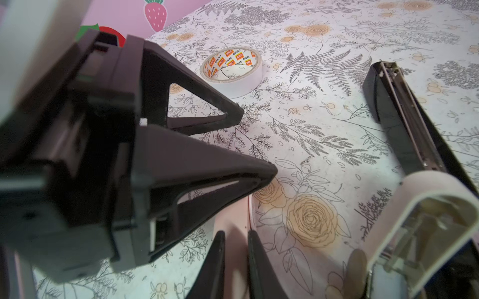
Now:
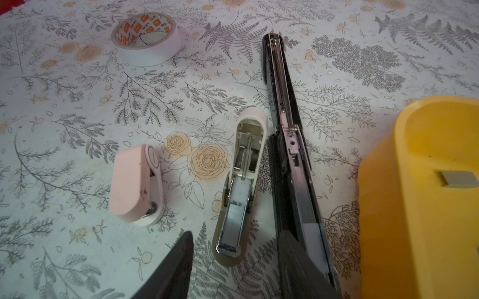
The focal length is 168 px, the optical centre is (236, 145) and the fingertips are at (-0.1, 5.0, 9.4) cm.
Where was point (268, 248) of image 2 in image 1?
out of view
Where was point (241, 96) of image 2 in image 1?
[343, 136]
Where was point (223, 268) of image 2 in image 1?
out of view
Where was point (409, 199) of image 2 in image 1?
out of view
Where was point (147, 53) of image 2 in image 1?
[232, 86]
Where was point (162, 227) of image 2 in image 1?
out of view
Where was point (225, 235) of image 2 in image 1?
out of view
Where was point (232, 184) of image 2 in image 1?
[371, 276]
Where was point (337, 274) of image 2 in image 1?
out of view
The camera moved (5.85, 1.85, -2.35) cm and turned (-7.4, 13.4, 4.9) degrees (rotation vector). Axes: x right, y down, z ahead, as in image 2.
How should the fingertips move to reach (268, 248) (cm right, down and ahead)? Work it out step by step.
Match in image 1: out of view, so can't triangulate
Depth by eye ≈ 13.7 cm
Right of the camera ≈ 2.6 cm
Down from the camera ≈ 7.9 cm
From the fingertips = (right, down, depth) - fingertips = (2.6, 7.9, 13.7) - (-0.1, 5.0, 9.4) = (2.7, 2.9, 4.3) cm
Between the fingers? no
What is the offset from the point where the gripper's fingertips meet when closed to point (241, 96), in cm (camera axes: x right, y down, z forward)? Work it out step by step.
Match in image 1: (343, 136)
Lens distortion: small
Corrected for the turn = (343, 136) rotated by (7.4, -13.4, -4.9) degrees = (294, 109)
Shift in x = 294 - 241 = 53 px
Pixels from centre = 294 - 236 = 58 px
Depth = (focal length × move right - pixels from centre × move ahead) / shift = (168 × 5.85 - 58 × (-2.35)) / 53 = (982.8 - (-136.3)) / 53 = 1119.1 / 53 = 21.1 cm
Right of the camera ≈ 0.6 cm
Down from the camera ≈ -5.7 cm
From the fingertips = (right, down, depth) - fingertips = (0.6, -5.7, 21.1) - (-0.1, 5.0, 9.4) = (0.7, -10.7, 11.7) cm
Between the fingers? no
